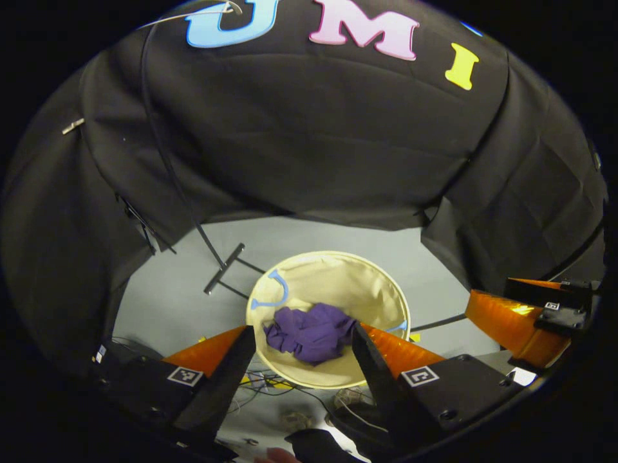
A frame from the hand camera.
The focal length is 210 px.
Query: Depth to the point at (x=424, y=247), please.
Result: about 1.110 meters
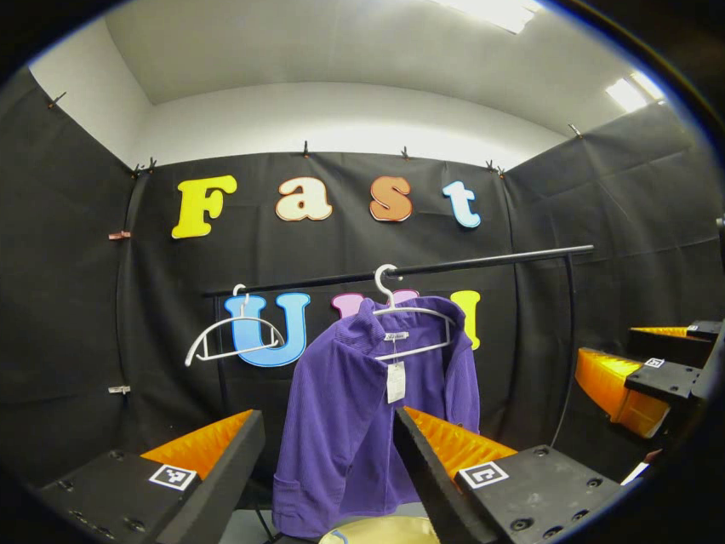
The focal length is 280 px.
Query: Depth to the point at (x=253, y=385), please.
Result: about 0.913 meters
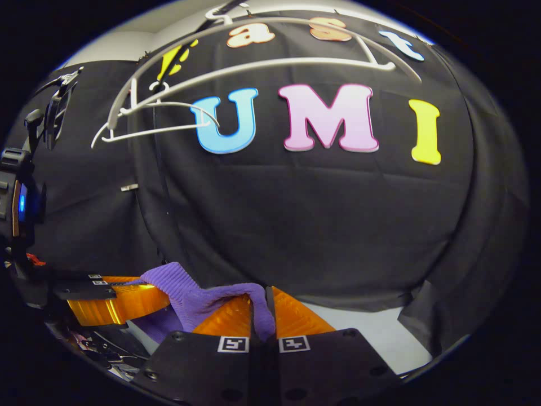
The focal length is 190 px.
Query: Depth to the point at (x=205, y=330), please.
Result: about 0.073 meters
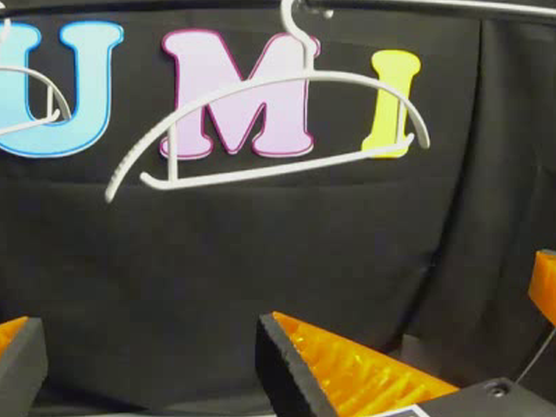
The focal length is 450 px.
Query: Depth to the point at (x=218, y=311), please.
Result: about 1.143 meters
